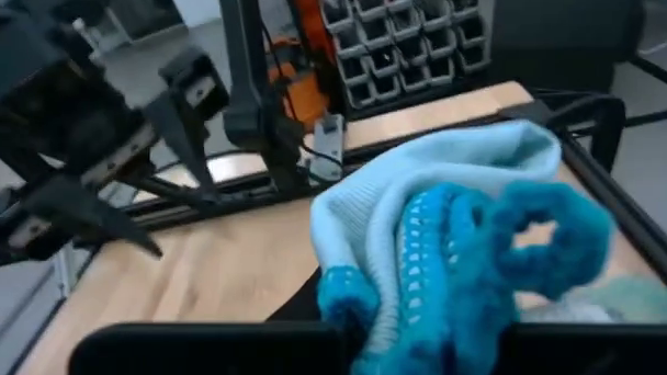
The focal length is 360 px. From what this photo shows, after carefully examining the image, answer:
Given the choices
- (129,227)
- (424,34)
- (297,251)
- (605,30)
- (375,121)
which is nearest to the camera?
(129,227)

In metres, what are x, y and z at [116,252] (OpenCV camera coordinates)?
(-0.361, 0.109, 0.580)

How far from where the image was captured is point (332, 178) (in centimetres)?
51.3

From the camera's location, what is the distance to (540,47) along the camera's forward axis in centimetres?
153.7

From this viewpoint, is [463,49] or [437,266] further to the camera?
[463,49]

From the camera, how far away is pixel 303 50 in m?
2.184

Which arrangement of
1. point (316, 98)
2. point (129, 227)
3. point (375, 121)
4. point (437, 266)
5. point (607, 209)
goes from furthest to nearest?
point (316, 98) → point (375, 121) → point (607, 209) → point (129, 227) → point (437, 266)

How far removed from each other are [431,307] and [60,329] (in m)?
0.601

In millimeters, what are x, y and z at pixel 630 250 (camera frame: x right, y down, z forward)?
(275, 58, 329)

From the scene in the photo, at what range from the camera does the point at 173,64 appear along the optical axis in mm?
249

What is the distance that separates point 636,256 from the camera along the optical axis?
0.324 m

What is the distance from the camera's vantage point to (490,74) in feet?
5.721

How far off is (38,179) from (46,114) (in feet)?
0.133

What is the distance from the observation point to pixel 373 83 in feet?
6.752

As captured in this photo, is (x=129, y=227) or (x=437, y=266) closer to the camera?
(x=437, y=266)

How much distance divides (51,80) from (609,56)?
1816mm

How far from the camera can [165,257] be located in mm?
530

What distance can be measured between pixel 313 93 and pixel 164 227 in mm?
1702

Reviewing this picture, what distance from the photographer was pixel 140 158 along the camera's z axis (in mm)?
262

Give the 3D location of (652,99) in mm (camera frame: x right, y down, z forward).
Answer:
(1454, -403, 1625)

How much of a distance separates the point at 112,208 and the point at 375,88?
1992 mm

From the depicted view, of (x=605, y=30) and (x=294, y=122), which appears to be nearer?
(x=294, y=122)

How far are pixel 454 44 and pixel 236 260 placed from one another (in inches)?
73.29
